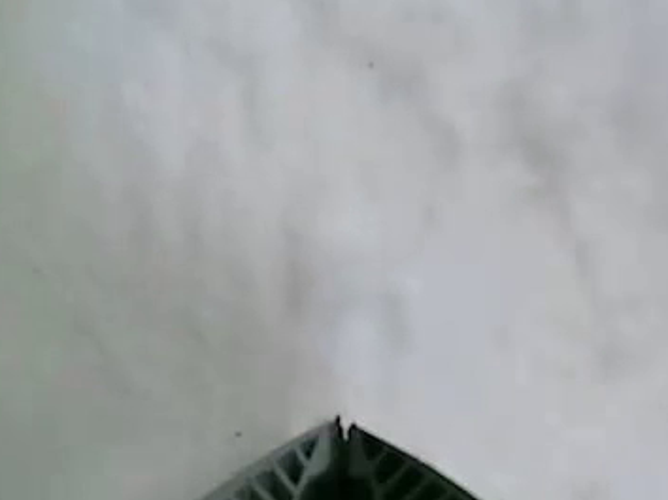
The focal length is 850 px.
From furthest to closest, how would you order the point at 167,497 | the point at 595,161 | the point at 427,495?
the point at 167,497, the point at 595,161, the point at 427,495

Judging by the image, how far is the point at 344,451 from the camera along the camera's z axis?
12.4 cm

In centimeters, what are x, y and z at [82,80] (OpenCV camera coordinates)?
(-4.1, -2.8, 14.5)

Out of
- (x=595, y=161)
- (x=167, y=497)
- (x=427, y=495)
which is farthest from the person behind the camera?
(x=167, y=497)

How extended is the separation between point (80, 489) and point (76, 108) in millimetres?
66

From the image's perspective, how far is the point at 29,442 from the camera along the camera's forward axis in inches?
6.05

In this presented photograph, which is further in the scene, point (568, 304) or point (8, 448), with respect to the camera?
point (8, 448)

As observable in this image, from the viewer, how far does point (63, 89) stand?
145 millimetres

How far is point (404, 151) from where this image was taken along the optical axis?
0.444 feet

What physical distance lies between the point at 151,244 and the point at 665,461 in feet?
0.299

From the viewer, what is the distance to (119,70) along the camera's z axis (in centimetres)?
14.3

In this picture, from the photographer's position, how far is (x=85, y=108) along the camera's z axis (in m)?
0.145

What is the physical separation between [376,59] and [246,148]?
0.025m

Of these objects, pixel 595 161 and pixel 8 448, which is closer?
pixel 595 161

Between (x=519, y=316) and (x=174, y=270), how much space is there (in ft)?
0.189

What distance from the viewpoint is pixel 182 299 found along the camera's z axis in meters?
0.145

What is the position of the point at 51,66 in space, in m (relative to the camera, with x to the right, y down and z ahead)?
(-0.046, -0.030, 0.145)

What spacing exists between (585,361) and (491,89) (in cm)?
4.5

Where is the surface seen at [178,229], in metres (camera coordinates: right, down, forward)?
(-0.026, -0.003, 0.144)

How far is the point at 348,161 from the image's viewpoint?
0.450 feet

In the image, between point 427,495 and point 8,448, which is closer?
point 427,495

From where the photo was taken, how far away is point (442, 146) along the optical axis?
13.4 centimetres

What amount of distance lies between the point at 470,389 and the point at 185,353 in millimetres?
49
